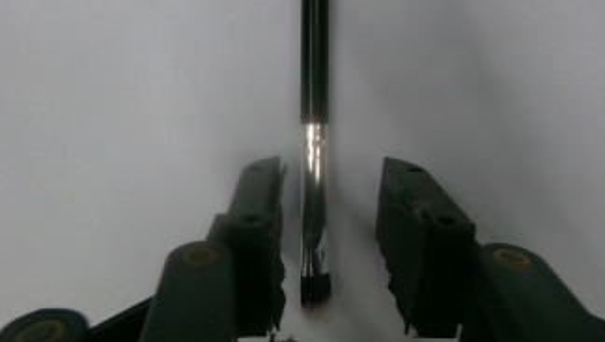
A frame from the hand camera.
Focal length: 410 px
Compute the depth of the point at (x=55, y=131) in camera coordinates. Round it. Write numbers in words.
Eleven centimetres.
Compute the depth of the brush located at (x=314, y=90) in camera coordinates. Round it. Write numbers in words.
Eleven centimetres.
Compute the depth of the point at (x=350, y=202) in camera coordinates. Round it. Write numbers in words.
Eleven centimetres.
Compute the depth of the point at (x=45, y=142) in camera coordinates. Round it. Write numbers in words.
Twelve centimetres.
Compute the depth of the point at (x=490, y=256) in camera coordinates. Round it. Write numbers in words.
Seven centimetres.
